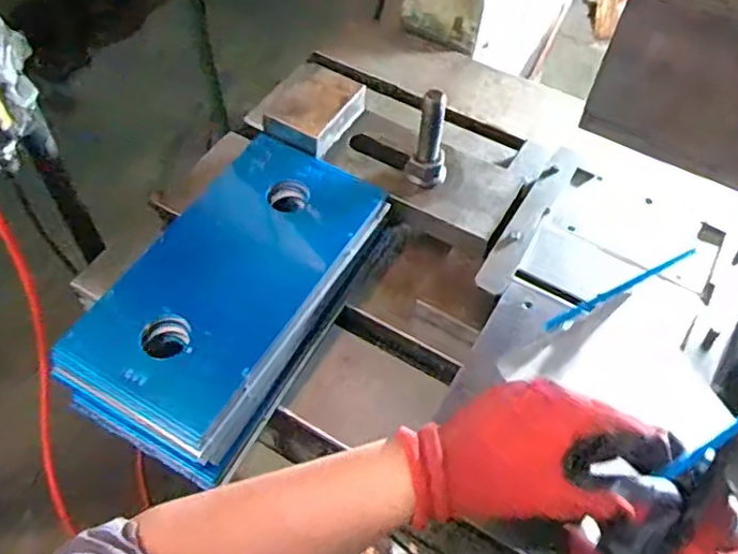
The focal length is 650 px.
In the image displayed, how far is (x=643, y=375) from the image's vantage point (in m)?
0.507

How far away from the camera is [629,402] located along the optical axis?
493mm

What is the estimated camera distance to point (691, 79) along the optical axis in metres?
0.420

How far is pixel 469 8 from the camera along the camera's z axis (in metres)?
0.784

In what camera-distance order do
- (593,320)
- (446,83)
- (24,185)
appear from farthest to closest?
1. (446,83)
2. (24,185)
3. (593,320)

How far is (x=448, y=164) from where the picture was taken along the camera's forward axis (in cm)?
63.7

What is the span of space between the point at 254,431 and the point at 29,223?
1.077 ft

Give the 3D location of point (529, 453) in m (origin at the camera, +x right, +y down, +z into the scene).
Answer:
(0.088, 0.097, 0.359)

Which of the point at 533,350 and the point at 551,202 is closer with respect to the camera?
the point at 533,350

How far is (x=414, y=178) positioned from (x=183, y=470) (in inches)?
12.91

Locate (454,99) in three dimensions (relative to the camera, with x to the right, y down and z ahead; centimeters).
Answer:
(10.1, -20.9, 76.9)

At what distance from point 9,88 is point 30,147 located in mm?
90

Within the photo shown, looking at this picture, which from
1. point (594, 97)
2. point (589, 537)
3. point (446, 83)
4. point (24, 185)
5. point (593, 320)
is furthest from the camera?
point (446, 83)

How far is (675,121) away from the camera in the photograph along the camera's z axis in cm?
44.4

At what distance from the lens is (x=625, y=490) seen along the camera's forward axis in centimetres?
35.7

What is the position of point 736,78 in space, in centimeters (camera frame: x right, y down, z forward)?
(22.4, -12.0, 39.9)

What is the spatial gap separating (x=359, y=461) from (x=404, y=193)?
1.021ft

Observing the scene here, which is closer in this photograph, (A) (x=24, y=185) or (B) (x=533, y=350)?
(B) (x=533, y=350)

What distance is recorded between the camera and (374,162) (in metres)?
0.627

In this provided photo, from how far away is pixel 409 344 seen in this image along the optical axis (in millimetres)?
518

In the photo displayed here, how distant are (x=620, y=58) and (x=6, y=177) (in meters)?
0.522

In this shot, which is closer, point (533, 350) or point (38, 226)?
point (533, 350)

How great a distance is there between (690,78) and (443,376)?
0.265 meters
